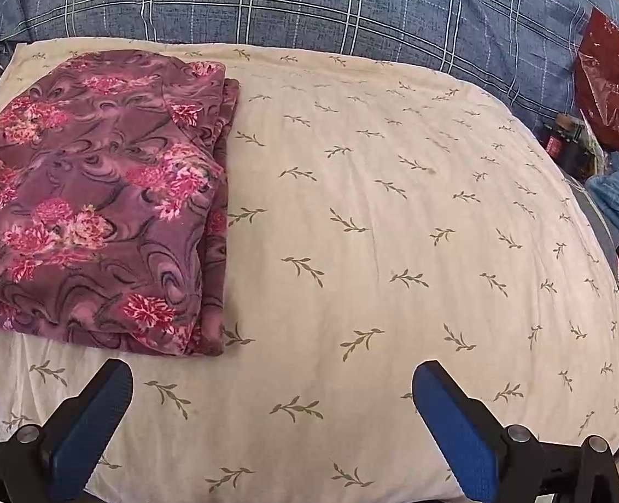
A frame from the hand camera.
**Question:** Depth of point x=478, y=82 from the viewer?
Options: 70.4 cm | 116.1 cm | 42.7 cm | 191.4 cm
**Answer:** 42.7 cm

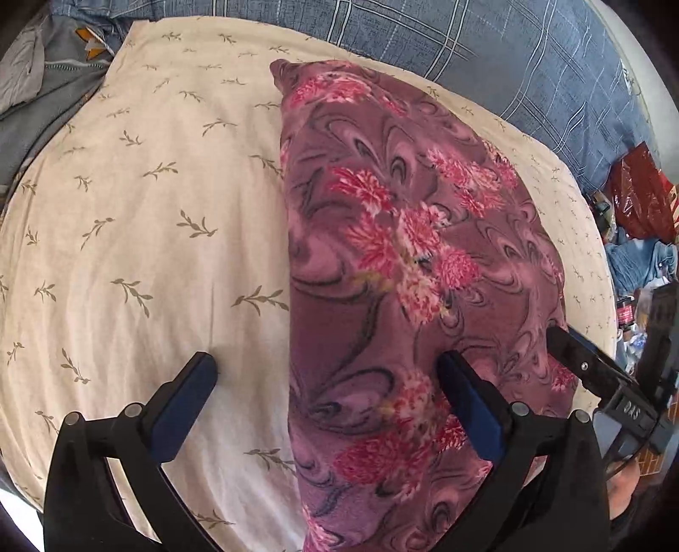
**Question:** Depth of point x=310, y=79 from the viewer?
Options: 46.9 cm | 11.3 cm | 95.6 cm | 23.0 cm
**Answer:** 11.3 cm

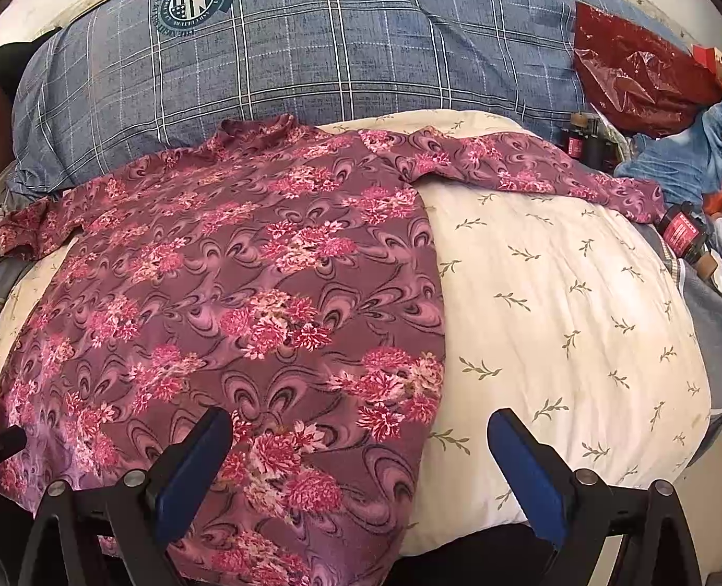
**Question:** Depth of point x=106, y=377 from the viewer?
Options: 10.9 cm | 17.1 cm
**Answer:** 17.1 cm

